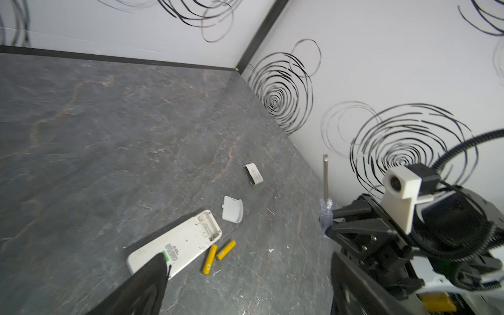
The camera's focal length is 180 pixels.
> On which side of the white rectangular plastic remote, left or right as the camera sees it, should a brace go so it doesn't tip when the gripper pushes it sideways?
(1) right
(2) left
2
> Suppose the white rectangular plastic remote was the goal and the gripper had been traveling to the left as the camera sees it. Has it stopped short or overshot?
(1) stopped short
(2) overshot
1
